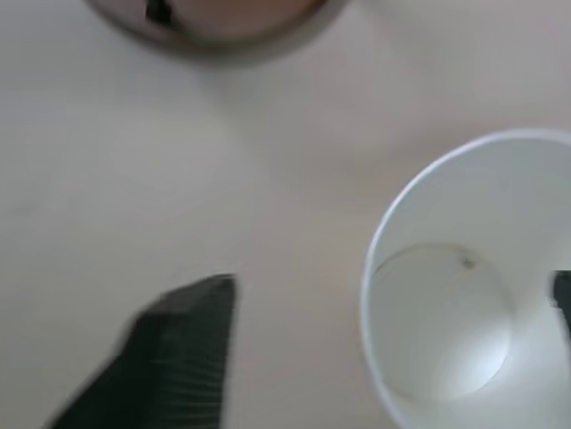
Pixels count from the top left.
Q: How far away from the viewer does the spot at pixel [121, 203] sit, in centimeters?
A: 20.0 cm
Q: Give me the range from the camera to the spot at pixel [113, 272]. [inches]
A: 7.7 in
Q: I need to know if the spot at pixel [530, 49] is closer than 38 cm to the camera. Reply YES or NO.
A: YES
